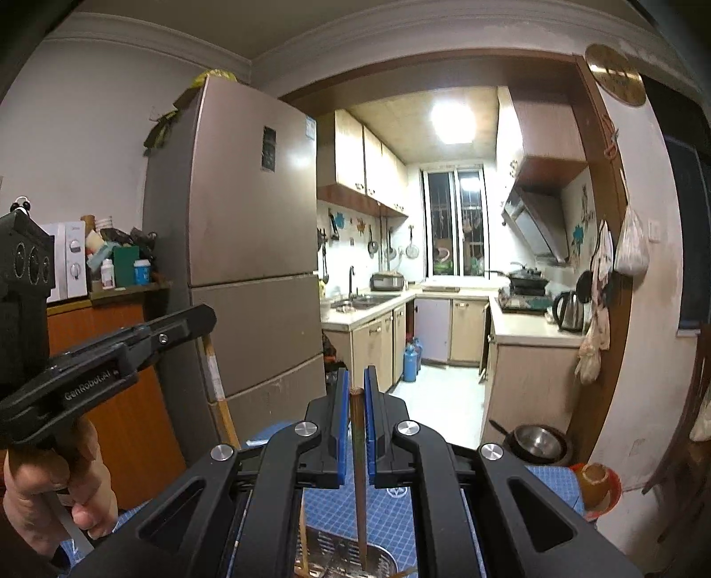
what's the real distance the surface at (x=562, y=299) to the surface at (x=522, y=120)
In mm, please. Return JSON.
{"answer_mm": 953}
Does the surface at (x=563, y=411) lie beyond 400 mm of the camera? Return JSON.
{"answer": true}
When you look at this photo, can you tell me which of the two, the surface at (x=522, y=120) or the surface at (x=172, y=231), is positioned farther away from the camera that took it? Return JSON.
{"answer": "surface at (x=522, y=120)"}
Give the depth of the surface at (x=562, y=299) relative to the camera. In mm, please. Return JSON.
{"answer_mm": 1148}
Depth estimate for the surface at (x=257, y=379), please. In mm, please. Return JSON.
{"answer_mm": 861}
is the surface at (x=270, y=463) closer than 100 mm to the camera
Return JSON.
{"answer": true}
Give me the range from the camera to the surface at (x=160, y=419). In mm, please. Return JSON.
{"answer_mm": 748}
